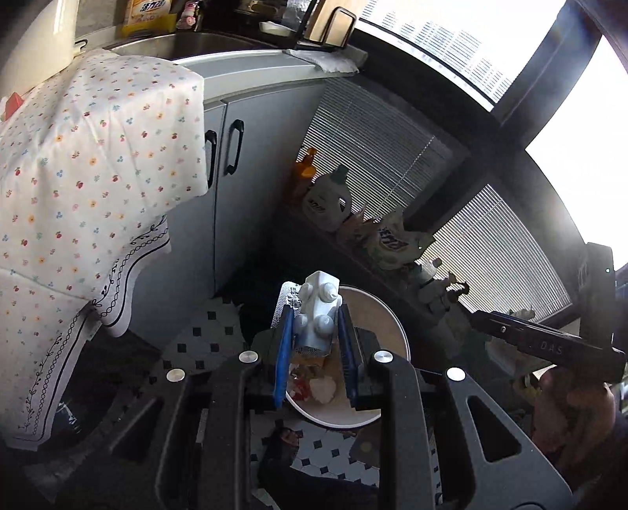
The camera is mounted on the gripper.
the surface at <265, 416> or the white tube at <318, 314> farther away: The surface at <265, 416>
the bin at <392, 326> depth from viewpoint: 40.9 centimetres
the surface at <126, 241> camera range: 24.5 centimetres
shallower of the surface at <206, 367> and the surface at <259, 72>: The surface at <259, 72>
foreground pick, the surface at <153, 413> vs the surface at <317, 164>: The surface at <153, 413>
